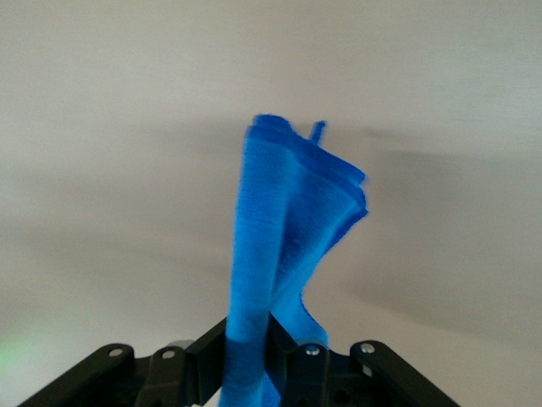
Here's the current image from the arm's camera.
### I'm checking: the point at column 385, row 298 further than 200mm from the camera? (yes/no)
yes

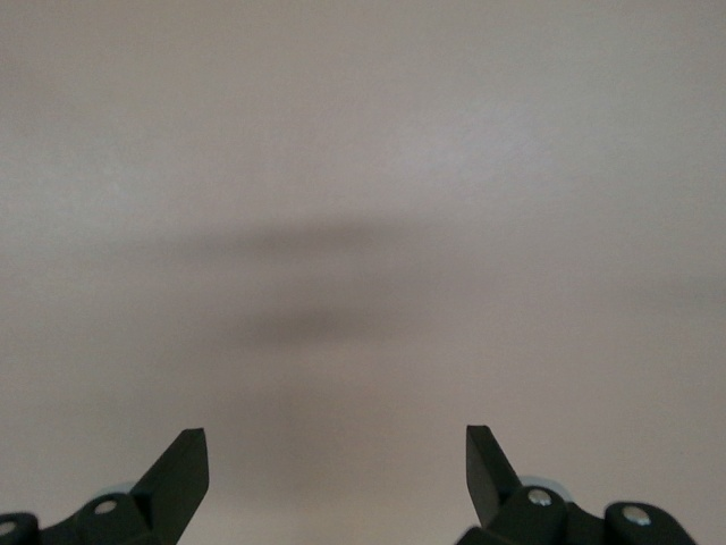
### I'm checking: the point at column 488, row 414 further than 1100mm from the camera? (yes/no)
no

